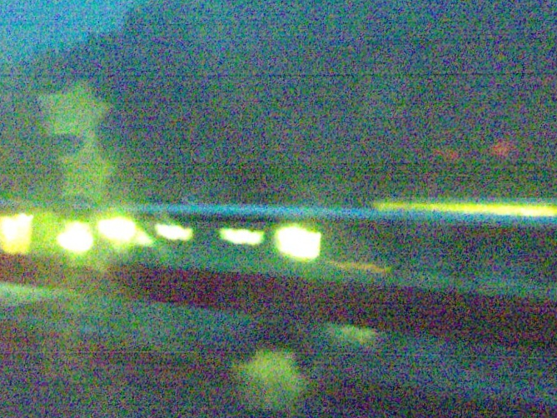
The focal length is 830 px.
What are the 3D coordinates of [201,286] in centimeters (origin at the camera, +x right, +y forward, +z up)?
(-364, 3848, -347)

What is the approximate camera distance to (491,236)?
102ft

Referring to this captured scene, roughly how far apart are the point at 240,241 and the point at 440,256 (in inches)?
362

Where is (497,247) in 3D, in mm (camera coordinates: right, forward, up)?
(7480, 30980, -1256)

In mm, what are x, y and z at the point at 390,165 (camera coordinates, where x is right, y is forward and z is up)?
(2742, 21930, 1102)

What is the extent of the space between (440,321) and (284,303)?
22.2ft

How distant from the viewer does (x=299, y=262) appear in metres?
35.6

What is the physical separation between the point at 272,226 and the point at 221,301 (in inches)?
180

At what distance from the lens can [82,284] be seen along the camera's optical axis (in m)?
43.1

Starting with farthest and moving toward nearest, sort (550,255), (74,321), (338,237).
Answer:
(74,321), (338,237), (550,255)

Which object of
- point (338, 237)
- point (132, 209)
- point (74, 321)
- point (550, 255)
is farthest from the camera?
point (132, 209)

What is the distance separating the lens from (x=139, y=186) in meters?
45.6

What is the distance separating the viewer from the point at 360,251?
1339 inches

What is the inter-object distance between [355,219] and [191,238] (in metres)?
8.14

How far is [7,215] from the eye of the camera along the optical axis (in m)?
46.8

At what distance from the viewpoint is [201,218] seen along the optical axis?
127 ft

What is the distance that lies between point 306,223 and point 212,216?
6.61 meters

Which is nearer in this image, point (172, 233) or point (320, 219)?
point (320, 219)

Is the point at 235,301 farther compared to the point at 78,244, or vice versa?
the point at 78,244

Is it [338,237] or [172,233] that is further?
[172,233]

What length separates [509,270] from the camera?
3078 cm

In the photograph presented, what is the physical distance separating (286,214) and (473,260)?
41.9ft

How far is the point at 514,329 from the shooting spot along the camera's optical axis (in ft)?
99.9
